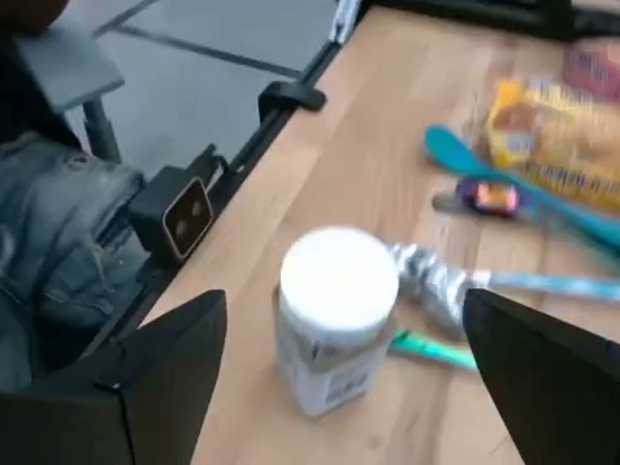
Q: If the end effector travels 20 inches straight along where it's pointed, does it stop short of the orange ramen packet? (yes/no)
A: No.
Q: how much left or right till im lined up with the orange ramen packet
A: 7.6 inches to the right.
